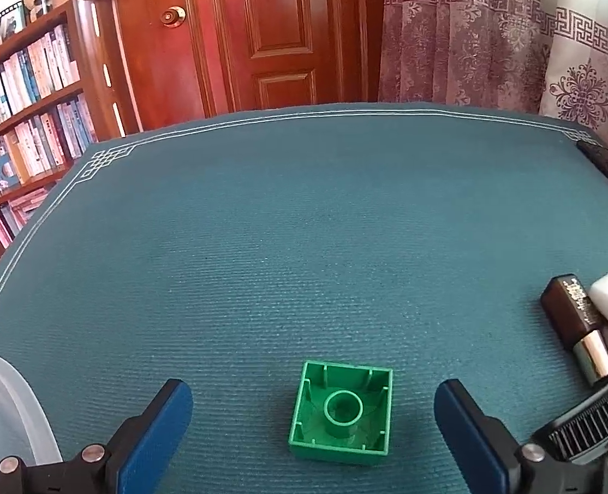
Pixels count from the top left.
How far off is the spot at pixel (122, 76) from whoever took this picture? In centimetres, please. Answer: 88.3 centimetres.
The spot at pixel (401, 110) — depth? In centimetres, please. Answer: 37.7 centimetres.
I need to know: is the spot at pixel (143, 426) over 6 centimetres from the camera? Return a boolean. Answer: True
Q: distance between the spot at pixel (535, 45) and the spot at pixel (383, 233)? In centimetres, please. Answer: 50.6 centimetres.
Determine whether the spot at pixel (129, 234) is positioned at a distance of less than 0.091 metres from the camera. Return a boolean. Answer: False
